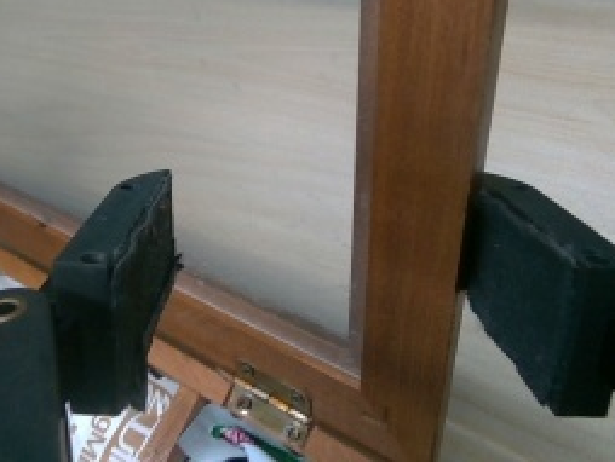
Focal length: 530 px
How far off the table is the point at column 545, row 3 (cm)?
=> 0.0 cm.
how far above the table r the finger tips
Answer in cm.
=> 9.8 cm.
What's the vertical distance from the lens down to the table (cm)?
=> 19.2 cm.
